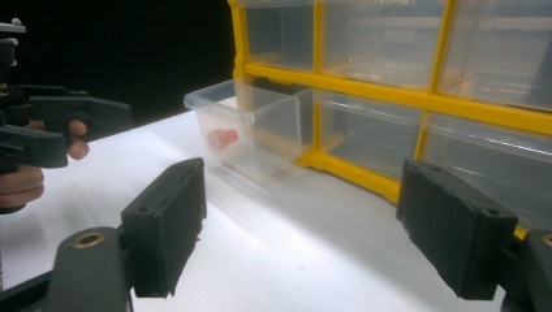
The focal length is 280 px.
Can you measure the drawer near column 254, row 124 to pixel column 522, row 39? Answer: Approximately 210 millimetres.
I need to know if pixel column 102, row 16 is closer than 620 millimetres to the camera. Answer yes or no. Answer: Yes.
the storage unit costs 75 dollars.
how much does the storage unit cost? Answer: it costs 75 dollars.
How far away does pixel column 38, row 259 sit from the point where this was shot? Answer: Approximately 260 millimetres.
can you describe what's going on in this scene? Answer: a yellow-framed storage unit with clear plastic drawers stands on a white surface, and one drawer is pulled open with a small reddish object inside. dark gripper jaws poke in from the bottom corners, and a hand is by another dark gripper on the left. the background at the upper left is black.
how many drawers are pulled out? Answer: just one
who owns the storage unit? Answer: can't tell from the photo
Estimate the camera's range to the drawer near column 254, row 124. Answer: Approximately 276 millimetres.
